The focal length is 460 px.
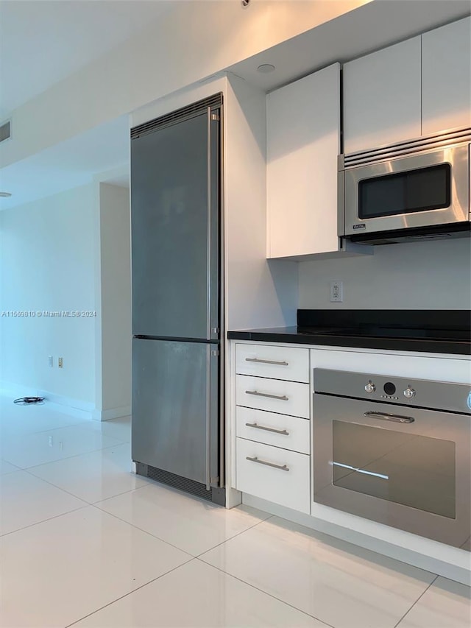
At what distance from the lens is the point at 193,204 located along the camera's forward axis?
238cm

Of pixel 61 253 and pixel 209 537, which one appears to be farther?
pixel 61 253

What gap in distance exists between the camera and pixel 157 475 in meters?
2.68

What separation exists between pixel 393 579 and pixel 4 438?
307 centimetres

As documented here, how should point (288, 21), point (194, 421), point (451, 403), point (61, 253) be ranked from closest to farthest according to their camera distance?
point (451, 403) → point (288, 21) → point (194, 421) → point (61, 253)

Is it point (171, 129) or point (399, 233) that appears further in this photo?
point (171, 129)

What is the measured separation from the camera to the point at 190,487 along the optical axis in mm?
2496

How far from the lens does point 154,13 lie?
2.47 metres

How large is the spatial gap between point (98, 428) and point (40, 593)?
2342 mm

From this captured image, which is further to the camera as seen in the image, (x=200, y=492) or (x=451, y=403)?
(x=200, y=492)

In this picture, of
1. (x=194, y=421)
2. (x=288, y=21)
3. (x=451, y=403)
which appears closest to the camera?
(x=451, y=403)

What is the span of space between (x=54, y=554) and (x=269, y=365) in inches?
47.8

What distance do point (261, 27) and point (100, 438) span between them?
3.00 meters

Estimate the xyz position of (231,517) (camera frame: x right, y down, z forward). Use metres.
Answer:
(-0.02, 0.99, 2.23)

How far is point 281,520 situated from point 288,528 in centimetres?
8

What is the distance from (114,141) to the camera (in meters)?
3.25

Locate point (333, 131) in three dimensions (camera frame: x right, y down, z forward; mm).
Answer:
(469, -878, 2201)

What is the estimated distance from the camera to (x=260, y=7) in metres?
2.08

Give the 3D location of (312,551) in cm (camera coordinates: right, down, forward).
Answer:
(32, 99, 190)

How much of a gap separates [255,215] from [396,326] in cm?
93

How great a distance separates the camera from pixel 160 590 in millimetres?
1645

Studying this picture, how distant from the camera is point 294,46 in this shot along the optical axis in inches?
80.4

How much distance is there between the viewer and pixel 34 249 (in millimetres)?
5137
